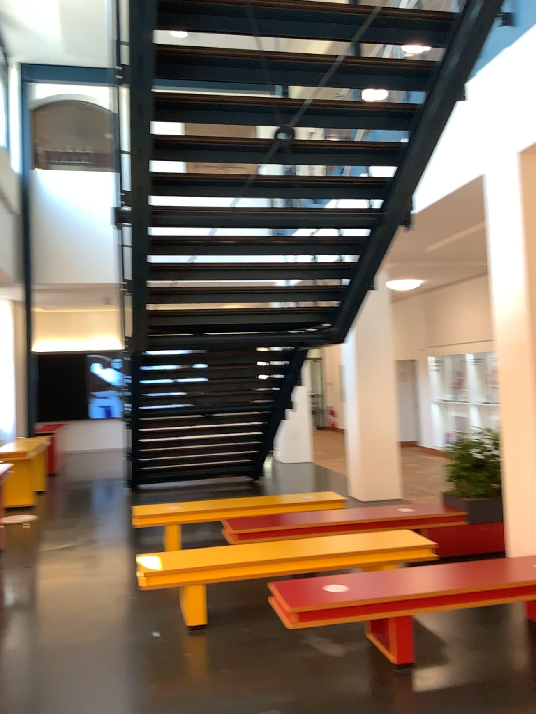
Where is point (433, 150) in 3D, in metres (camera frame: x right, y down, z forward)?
(1.21, -1.51, 4.78)

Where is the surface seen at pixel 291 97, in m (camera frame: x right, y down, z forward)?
(0.16, -1.78, 4.45)

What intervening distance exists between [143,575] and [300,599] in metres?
1.31

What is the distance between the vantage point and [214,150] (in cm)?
474

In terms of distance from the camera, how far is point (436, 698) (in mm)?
3648

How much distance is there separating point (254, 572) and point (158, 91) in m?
3.41

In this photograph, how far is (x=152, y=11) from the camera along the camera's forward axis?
3.82 meters

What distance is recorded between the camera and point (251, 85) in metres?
4.32

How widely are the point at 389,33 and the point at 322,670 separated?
3977 millimetres

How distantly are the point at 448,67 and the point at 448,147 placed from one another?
0.67 meters

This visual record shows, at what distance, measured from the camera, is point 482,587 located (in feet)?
13.5

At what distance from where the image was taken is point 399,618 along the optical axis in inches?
158

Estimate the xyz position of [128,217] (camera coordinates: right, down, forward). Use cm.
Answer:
(-105, -105, 489)

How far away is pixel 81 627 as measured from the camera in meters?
4.68

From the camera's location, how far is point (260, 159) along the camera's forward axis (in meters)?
4.86

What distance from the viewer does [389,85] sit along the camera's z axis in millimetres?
4469

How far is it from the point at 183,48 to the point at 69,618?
403cm

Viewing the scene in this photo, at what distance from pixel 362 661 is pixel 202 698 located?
1.03 metres
